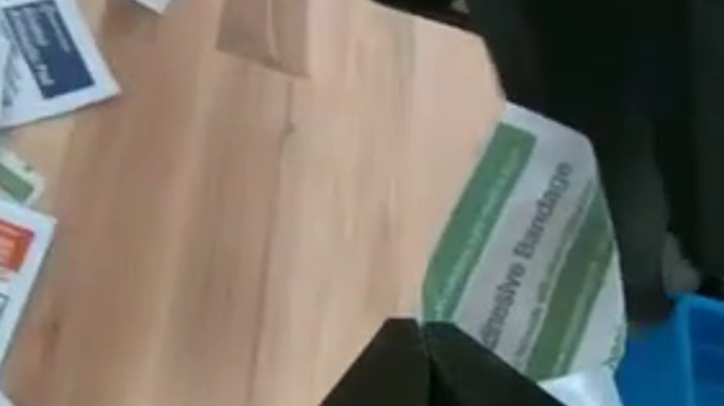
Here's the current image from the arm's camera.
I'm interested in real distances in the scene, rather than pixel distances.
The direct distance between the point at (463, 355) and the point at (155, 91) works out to 235mm.
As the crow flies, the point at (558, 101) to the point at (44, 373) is 188mm.
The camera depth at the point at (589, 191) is 124mm.
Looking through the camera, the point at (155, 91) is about 304mm away.
